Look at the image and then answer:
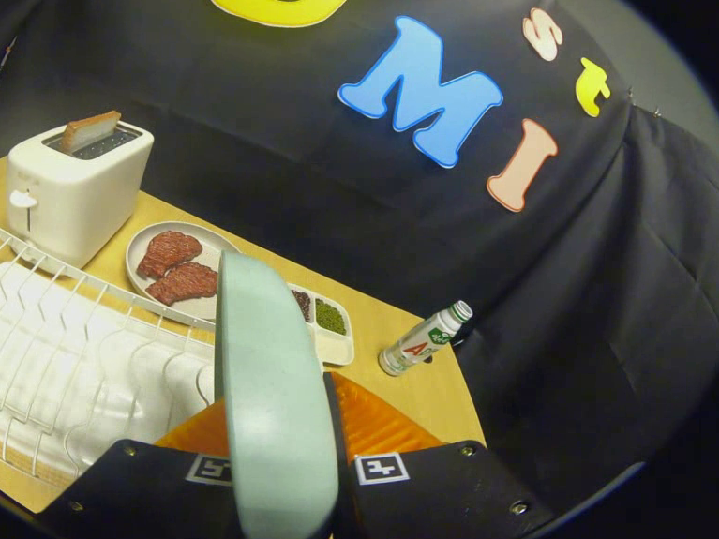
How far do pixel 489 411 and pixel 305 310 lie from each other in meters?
0.81

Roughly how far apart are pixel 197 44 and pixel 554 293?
47.84 inches

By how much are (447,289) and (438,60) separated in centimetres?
75.2

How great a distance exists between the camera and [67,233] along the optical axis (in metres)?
0.22

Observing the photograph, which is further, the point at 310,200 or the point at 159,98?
the point at 310,200

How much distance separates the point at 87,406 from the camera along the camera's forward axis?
177 millimetres

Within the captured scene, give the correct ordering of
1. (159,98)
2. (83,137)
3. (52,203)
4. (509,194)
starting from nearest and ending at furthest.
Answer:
(52,203) → (83,137) → (159,98) → (509,194)

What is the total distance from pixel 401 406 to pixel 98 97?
0.89 meters

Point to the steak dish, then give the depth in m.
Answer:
(179, 269), 0.381 m

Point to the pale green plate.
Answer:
(270, 396)

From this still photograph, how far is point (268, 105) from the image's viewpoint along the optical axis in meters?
0.49

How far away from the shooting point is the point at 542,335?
862 mm

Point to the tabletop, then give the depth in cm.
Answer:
[418, 377], 57.2 cm

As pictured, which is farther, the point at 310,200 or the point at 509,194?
the point at 509,194

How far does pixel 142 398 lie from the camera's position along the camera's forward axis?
22.9cm

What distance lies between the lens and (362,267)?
2.707ft

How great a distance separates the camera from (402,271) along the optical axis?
34.37 inches

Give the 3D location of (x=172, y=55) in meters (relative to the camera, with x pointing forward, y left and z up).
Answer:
(0.353, 0.321, 0.462)

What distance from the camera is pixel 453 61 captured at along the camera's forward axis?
523 millimetres

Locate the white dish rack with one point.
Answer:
(52,358)

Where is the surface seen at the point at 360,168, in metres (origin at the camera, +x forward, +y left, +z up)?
(0.642, -0.008, 0.253)
